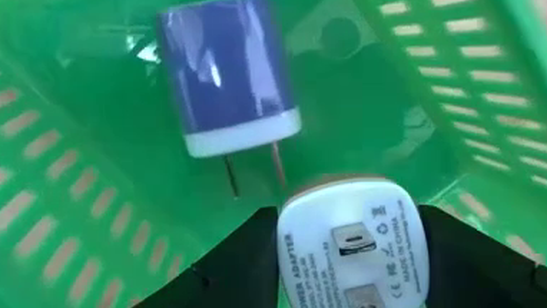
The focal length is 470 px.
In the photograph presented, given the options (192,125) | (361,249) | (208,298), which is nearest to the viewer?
(208,298)

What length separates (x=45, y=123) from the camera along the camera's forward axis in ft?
0.438

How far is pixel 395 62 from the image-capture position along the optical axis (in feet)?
0.460

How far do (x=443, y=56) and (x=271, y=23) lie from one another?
0.045 metres

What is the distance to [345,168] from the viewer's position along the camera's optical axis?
15.0 cm

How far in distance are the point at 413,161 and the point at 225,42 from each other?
0.076 metres

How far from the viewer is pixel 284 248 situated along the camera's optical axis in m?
0.095

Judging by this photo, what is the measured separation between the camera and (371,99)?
0.144 metres

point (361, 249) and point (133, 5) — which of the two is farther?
point (133, 5)

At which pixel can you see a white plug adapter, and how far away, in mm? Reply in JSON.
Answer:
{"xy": [351, 261], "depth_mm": 93}

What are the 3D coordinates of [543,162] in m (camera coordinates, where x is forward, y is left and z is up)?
(0.110, -0.067, -0.002)

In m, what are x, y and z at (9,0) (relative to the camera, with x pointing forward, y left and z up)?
(0.126, 0.068, 0.040)

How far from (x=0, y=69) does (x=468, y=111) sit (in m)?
0.127

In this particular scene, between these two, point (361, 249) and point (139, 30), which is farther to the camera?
point (139, 30)

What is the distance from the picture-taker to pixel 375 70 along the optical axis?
141 mm

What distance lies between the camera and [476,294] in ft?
0.236

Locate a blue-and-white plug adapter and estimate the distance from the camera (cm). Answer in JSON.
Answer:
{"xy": [222, 69], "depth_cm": 11.0}

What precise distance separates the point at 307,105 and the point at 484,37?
0.058 m

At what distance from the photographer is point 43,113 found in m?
0.134

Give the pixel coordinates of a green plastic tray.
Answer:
(29, 156)
